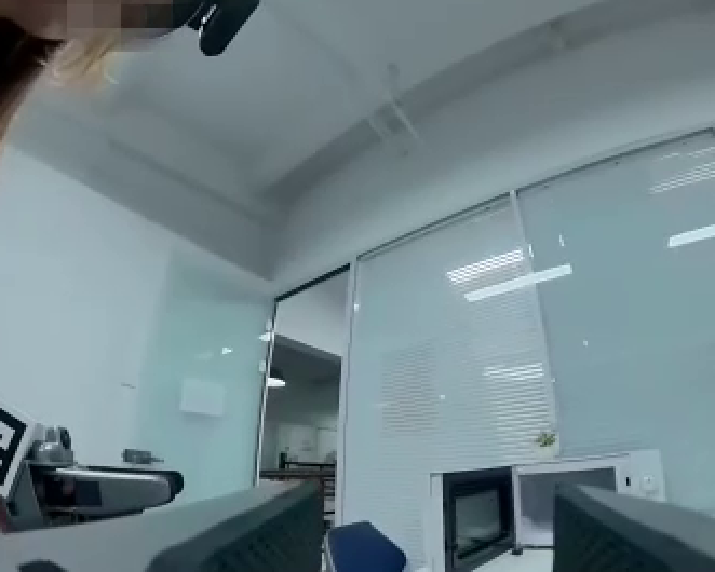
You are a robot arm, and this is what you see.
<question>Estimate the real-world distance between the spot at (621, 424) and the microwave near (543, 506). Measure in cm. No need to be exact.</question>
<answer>Best guess: 40 centimetres.</answer>
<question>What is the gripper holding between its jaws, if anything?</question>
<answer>nothing</answer>
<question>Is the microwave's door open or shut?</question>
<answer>open</answer>
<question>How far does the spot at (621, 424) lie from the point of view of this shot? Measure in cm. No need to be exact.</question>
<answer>About 81 centimetres from the camera.</answer>
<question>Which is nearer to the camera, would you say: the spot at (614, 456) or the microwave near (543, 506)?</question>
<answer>The spot at (614, 456) is the nearer one.</answer>
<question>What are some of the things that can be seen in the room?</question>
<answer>microwave, small plant, glass walls, doorway, blue chair back</answer>
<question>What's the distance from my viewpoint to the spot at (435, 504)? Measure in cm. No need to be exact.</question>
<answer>It's 56 centimetres away.</answer>
